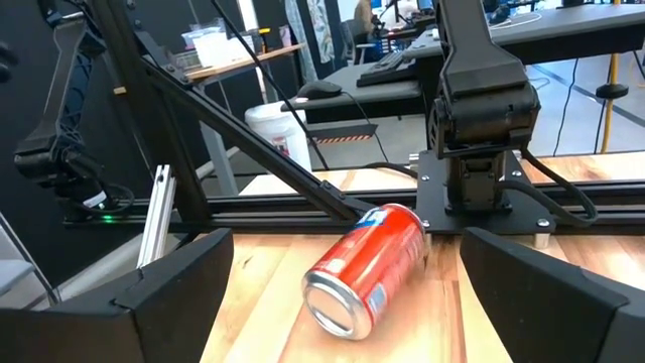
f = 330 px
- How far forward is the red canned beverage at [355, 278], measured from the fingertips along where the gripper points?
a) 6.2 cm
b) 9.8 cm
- b) 9.8 cm
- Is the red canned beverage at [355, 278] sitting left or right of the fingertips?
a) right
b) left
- a) right
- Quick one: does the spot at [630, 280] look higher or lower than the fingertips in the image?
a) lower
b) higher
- a) lower
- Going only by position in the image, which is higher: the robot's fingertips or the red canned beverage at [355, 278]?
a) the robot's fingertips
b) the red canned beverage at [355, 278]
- a) the robot's fingertips
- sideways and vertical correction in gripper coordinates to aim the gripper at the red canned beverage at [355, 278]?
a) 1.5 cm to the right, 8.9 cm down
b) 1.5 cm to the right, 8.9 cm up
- a) 1.5 cm to the right, 8.9 cm down
